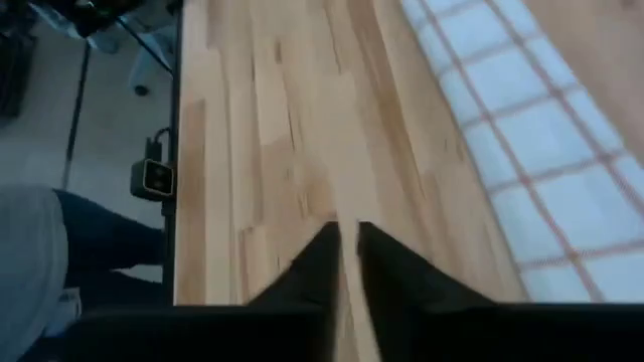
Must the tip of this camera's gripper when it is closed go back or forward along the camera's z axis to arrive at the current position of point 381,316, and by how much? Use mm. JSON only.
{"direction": "back", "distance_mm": 30}

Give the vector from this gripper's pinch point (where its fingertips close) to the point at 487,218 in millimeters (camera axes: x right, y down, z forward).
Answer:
(138, 14, 181)

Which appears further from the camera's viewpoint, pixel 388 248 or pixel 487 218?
pixel 487 218

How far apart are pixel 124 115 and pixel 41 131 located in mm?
812

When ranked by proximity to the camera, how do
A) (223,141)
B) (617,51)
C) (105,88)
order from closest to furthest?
1. (617,51)
2. (223,141)
3. (105,88)

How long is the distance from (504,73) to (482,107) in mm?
40

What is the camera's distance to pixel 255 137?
42.5cm

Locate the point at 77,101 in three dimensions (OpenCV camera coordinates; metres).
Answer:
(-1.566, -0.527, 2.112)

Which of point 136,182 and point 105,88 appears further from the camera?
point 105,88

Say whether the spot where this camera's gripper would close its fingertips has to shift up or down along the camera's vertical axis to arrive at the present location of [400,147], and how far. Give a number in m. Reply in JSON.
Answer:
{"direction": "up", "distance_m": 0.055}

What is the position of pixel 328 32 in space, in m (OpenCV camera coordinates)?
(0.011, -0.195, 0.428)

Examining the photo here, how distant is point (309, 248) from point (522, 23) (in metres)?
0.365

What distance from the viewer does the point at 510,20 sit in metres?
0.333

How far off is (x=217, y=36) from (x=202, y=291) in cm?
38.1

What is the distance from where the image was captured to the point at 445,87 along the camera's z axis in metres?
0.340

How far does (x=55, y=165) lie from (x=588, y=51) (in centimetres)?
251.0

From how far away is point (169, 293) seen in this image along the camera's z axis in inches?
16.00

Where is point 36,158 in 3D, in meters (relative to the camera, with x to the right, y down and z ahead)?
(-1.830, -0.155, 2.108)

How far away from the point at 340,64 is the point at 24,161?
8.682 ft

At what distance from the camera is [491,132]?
309mm

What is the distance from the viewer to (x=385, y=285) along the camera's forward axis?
7.5 centimetres

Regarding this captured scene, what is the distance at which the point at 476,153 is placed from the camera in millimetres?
310

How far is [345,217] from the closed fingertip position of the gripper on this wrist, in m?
0.236

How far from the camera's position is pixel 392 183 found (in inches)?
13.16

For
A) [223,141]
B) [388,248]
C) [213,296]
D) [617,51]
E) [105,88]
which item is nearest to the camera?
[388,248]

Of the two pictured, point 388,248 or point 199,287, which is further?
point 199,287

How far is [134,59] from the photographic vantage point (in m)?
1.992
